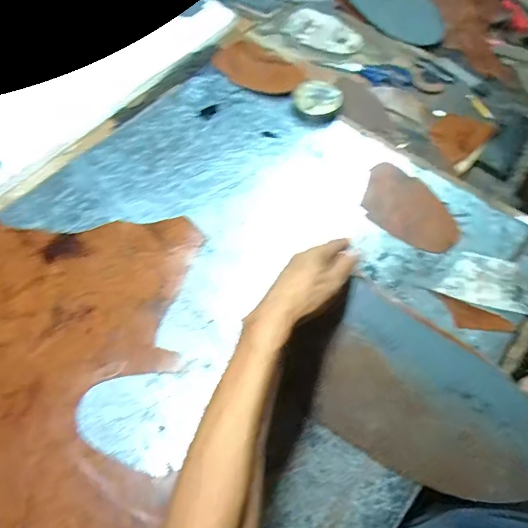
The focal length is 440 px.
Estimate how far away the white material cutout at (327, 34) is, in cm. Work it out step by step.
Edge pixels: (285, 21), (363, 45)
True span ≈ 15.8 cm
Span in the image = √((363 − 285)² + (45 − 21)²) = 82 px
Distance = focal length × true span / span in the image = 440 × 15.8 / 82 = 84.8 cm
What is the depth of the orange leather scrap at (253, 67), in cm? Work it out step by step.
Edge pixels: (217, 49), (294, 89)
True span ≈ 15.1 cm
Span in the image = √((294 − 217)² + (89 − 49)²) = 87 px
Distance = focal length × true span / span in the image = 440 × 15.1 / 87 = 76.4 cm
